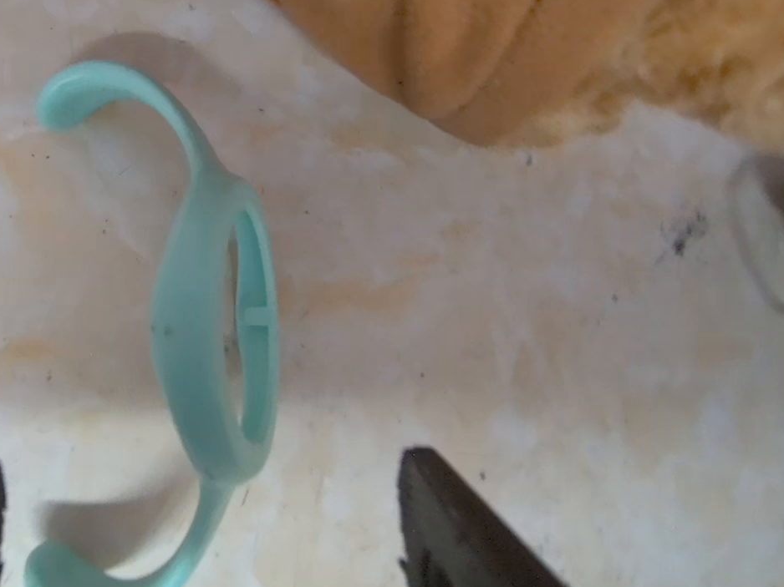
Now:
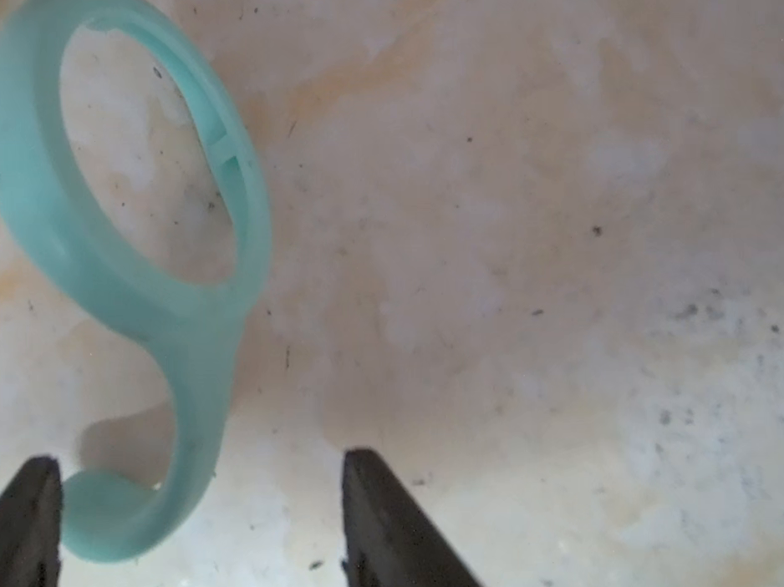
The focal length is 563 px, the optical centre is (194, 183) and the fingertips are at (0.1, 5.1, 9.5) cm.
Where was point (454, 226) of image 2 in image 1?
[393, 436]
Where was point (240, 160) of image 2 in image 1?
[270, 332]
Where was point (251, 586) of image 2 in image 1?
out of view
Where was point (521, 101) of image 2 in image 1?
[462, 362]
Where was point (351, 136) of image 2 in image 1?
[344, 338]
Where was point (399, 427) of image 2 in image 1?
[309, 580]
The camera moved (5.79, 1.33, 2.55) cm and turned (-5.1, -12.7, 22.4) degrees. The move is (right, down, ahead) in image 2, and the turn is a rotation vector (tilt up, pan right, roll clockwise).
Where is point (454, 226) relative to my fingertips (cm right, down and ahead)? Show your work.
Same point in image 1: (393, 436)
Lens distortion: small
Corrected for the turn = (393, 436) rotated by (5.1, 12.7, -22.4) degrees = (621, 279)
Shift in x = 621 - 454 = 167 px
Pixels from centre = 621 - 194 = 427 px
Depth = (focal length * move right - pixels from centre * move ahead) / shift = (563 * 5.79 - 427 * 2.55) / 167 = (3259.77 - 1088.85) / 167 = 2170.92 / 167 = 13.0 cm
Right of the camera = (x - centre x) * depth / focal length = (454 - 194) * 13.0 / 563 = 6.0 cm
Down from the camera = (y - centre y) * depth / focal length = (226 - 183) * 13.0 / 563 = 1.0 cm
From the fingertips = (right, down, depth) - fingertips = (6.0, 1.0, 13.0) - (0.1, 5.1, 9.5) = (5.9, -4.1, 3.5) cm
Is that point where the fingertips would close? no
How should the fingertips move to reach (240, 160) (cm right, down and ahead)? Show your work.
Same point in image 1: (270, 332)
Lens distortion: small
Corrected for the turn = (270, 332) rotated by (5.1, 12.7, -22.4) degrees = (443, 222)
Shift in x = 443 - 240 = 203 px
Pixels from centre = 443 - 194 = 249 px
Depth = (focal length * move right - pixels from centre * move ahead) / shift = (563 * 5.79 - 249 * 2.55) / 203 = (3259.77 - 634.95) / 203 = 2624.82 / 203 = 12.9 cm
Right of the camera = (x - centre x) * depth / focal length = (240 - 194) * 12.9 / 563 = 1.1 cm
Down from the camera = (y - centre y) * depth / focal length = (160 - 183) * 12.9 / 563 = -0.5 cm
From the fingertips = (right, down, depth) - fingertips = (1.1, -0.5, 12.9) - (0.1, 5.1, 9.5) = (1.0, -5.6, 3.4) cm
Is that point where the fingertips would close? no
